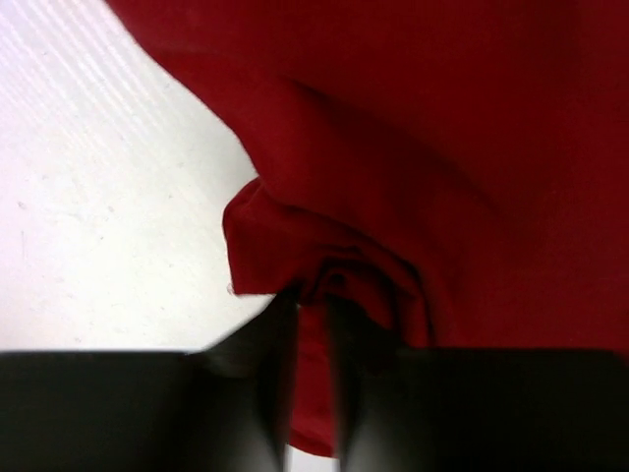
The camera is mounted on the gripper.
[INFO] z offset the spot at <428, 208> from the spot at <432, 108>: 2.0cm
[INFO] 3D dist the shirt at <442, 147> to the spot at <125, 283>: 14.6cm
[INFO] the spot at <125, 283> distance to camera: 17.4cm
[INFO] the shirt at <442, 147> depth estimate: 10.6cm
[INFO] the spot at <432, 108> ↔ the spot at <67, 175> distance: 12.6cm
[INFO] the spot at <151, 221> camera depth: 14.6cm
